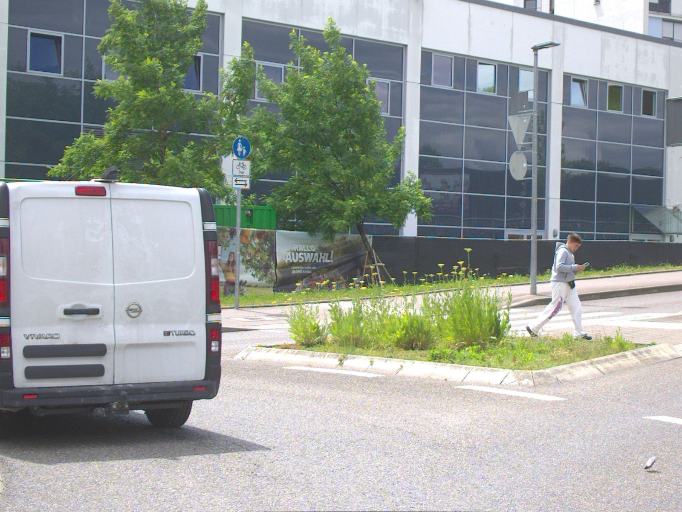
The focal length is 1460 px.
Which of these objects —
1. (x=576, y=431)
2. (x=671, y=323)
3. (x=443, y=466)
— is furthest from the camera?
(x=671, y=323)

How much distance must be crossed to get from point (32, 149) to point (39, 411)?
29.3 metres

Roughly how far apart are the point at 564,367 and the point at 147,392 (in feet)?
22.3

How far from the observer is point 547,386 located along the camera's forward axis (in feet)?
49.9

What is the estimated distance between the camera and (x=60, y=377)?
1035 cm

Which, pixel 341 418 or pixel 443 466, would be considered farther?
pixel 341 418

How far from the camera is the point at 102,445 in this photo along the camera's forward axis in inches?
428

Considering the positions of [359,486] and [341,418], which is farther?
[341,418]

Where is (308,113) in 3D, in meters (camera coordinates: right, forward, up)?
(-0.83, 37.51, 3.63)

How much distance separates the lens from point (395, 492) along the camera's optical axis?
8974mm

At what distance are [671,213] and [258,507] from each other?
178 ft

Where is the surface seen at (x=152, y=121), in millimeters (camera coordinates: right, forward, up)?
(-4080, 31695, 2891)

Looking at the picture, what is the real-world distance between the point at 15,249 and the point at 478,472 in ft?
11.5

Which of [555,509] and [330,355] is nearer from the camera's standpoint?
[555,509]

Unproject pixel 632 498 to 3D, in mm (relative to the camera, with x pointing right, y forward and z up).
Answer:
(1770, 8844, -1461)

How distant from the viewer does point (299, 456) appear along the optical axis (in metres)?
10.5

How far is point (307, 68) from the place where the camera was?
1468 inches

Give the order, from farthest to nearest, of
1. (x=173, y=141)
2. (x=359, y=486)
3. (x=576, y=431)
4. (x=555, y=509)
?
(x=173, y=141) > (x=576, y=431) > (x=359, y=486) > (x=555, y=509)

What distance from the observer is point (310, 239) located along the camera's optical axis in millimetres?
36975

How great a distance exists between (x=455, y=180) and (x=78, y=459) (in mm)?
40855

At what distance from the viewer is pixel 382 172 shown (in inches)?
1450

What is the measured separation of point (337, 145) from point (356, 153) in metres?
0.83

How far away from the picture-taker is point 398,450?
10770 mm
